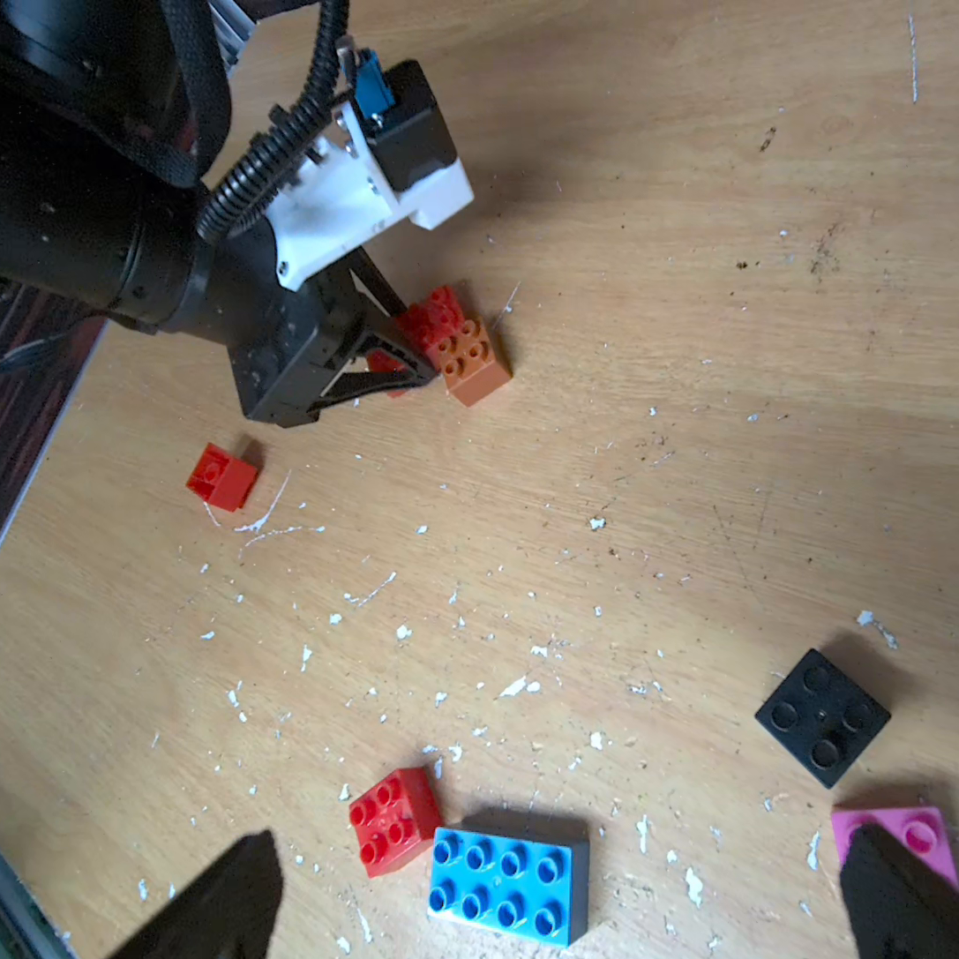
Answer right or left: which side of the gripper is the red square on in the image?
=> left
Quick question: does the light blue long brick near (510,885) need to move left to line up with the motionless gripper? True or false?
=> false
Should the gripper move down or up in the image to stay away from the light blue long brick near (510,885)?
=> up
